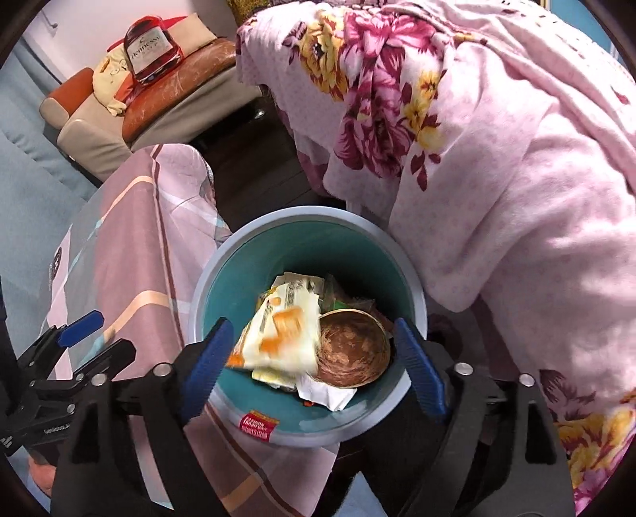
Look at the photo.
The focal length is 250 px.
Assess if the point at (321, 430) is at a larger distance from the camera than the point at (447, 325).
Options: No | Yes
No
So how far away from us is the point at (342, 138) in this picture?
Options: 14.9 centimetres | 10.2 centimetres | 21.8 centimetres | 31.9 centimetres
21.8 centimetres
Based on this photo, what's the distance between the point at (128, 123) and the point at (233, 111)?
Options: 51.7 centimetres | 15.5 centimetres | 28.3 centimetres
51.7 centimetres
